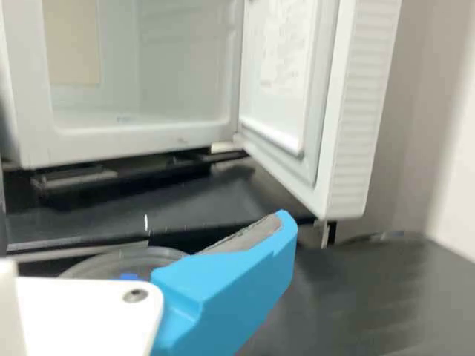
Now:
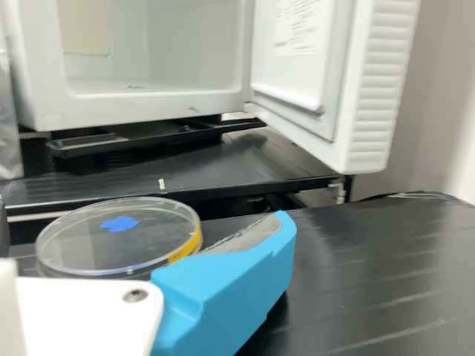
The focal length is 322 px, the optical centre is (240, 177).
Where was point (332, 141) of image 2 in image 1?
[314, 184]
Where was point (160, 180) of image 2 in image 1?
[145, 218]
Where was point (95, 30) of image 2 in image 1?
[86, 60]
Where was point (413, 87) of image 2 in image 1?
[393, 128]
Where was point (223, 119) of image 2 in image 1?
[211, 148]
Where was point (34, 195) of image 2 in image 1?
[16, 235]
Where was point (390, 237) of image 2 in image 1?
[371, 285]
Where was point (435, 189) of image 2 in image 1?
[416, 228]
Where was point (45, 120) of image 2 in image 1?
[31, 156]
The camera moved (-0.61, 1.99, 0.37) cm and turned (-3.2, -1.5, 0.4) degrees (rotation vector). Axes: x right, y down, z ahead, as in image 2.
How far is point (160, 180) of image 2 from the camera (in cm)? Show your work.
Same point in image 1: (145, 218)
Lens distortion: small
Corrected for the turn = (145, 218) rotated by (3.2, 1.5, -0.4) degrees = (155, 200)
Parallax in y = 200 - 180 = 20 px
Pixels from centre = 200 - 177 = 23 px
Depth = (focal length * move down - pixels from centre * move ahead) / parallax = (322 * 1.99 - 23 * 0.37) / 20 = (640.78 - 8.51) / 20 = 632.27 / 20 = 31.6 cm
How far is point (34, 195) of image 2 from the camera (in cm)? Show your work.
Same point in image 1: (16, 235)
Lens distortion: small
Corrected for the turn = (16, 235) rotated by (3.2, 1.5, -0.4) degrees = (30, 217)
Parallax in y = 217 - 195 = 22 px
Pixels from centre = 217 - 177 = 40 px
Depth = (focal length * move down - pixels from centre * move ahead) / parallax = (322 * 1.99 - 40 * 0.37) / 22 = (640.78 - 14.8) / 22 = 625.98 / 22 = 28.5 cm
